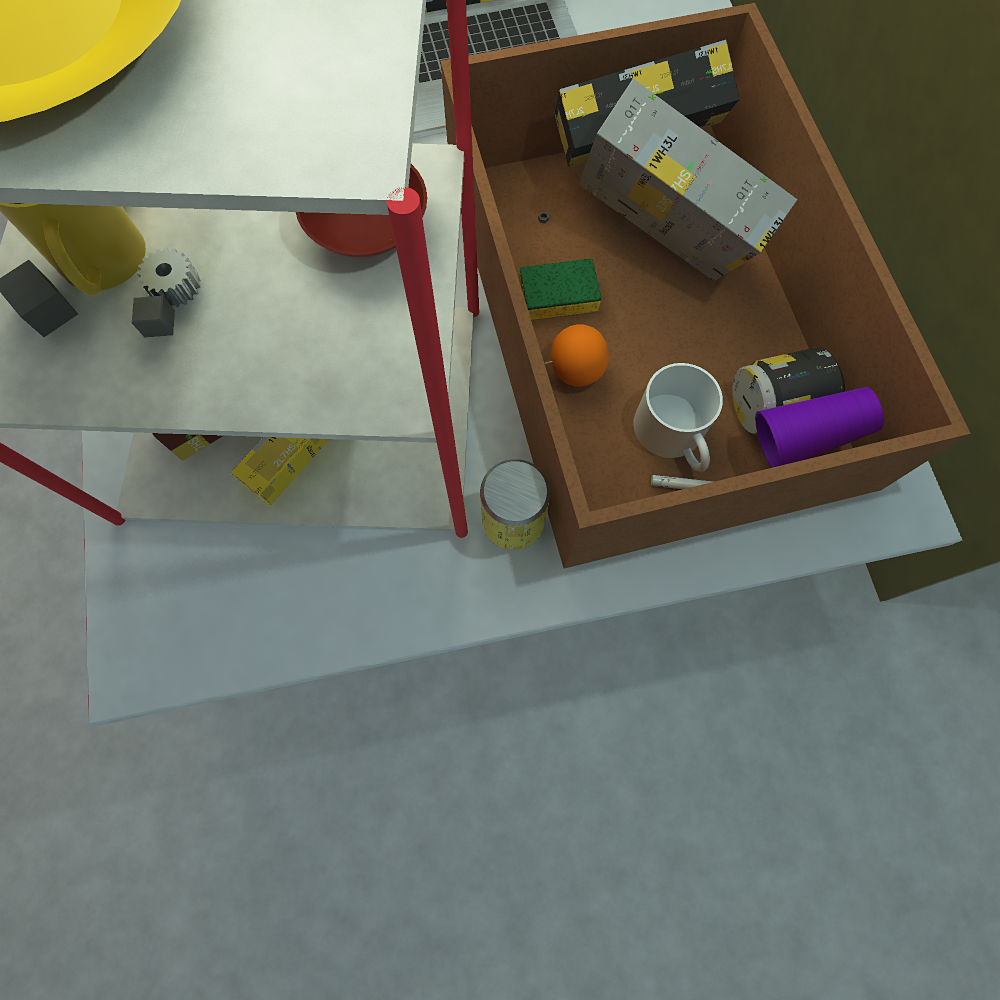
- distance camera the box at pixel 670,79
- 836 millimeters
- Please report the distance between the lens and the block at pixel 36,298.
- 575 millimeters
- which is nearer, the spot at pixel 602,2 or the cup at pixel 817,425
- the cup at pixel 817,425
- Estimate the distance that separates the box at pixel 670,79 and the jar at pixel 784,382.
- 388 millimeters
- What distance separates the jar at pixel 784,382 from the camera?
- 796 millimeters
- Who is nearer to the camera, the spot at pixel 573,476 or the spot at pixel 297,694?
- the spot at pixel 573,476
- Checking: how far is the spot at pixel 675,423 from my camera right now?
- 872 millimeters
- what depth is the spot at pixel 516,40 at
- 1064 millimeters
